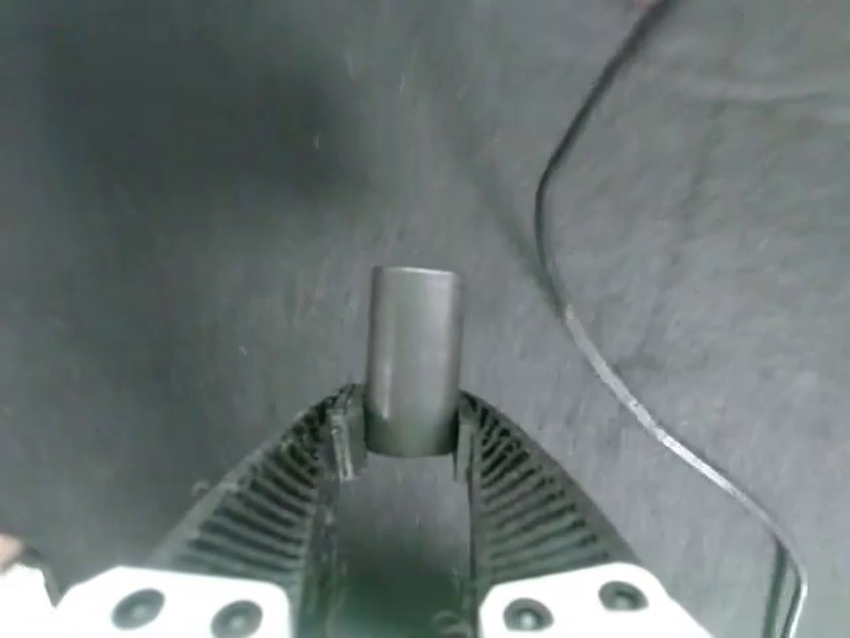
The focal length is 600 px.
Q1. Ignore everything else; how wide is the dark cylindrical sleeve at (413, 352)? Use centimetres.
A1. 1.9

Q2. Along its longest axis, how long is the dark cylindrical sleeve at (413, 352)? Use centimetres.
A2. 3.8

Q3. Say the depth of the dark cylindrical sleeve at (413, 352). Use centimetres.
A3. 11.8

